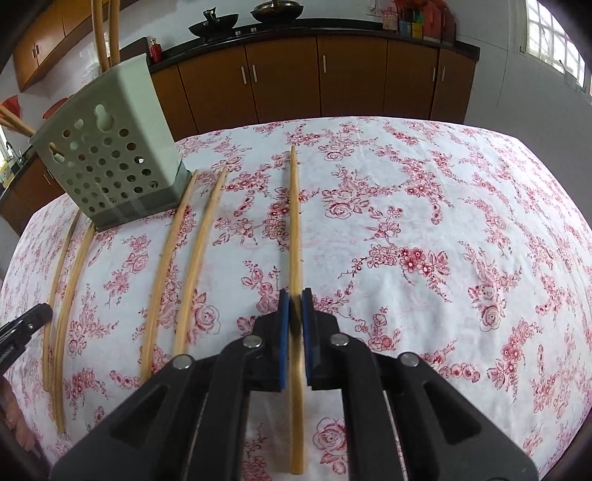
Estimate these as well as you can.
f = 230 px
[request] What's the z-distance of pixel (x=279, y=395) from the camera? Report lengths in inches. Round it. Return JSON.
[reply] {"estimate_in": 4}
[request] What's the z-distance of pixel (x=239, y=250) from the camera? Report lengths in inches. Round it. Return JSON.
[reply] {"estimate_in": 6}
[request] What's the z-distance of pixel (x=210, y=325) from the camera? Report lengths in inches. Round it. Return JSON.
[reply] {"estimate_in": 5}
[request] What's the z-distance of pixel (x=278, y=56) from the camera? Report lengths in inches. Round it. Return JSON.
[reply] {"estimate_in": 35}
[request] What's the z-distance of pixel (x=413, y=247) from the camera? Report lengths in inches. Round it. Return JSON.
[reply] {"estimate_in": 6}
